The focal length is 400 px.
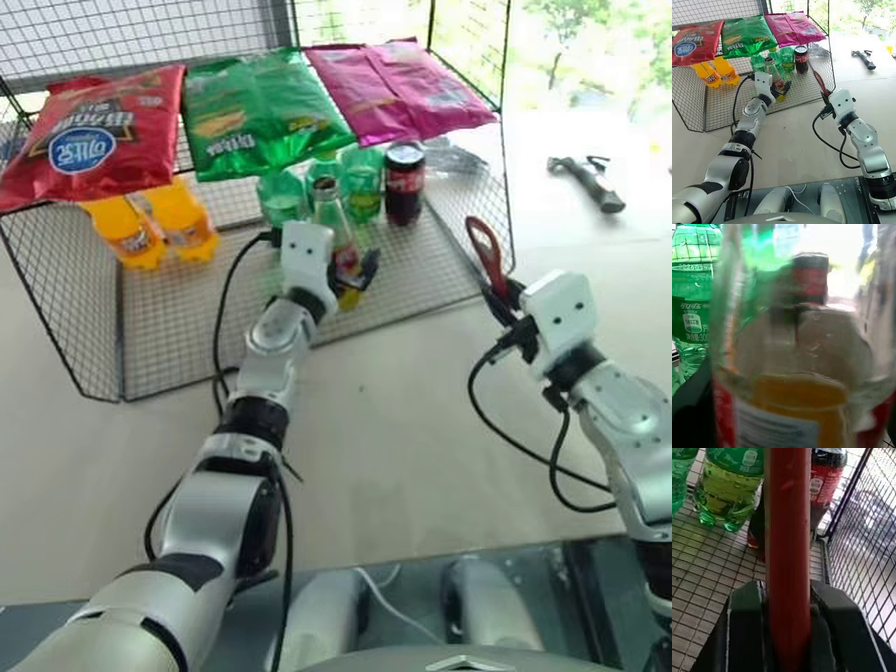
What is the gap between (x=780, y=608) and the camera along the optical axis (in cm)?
7.1

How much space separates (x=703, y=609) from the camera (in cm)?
27.1

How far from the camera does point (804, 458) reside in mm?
68

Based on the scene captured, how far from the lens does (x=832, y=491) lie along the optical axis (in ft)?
1.208

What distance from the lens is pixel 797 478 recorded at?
68mm

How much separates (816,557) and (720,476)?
12.3 centimetres

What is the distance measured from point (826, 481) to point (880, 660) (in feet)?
0.980

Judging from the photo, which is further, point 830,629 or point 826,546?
point 826,546

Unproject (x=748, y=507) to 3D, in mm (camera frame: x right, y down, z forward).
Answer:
(-33, -49, 368)

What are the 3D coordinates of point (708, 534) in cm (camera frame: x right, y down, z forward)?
(-6.9, -2.4, 36.2)

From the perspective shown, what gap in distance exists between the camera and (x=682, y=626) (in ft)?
0.817

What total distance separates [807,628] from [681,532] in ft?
0.959

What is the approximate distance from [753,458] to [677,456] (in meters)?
0.063

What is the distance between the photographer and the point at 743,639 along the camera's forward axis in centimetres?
6.9

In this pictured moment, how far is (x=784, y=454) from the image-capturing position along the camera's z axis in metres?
0.067

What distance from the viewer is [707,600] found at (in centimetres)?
28.2

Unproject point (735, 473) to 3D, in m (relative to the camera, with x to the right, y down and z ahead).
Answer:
(-0.042, -0.074, 0.338)

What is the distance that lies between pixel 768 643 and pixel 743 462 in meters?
0.280
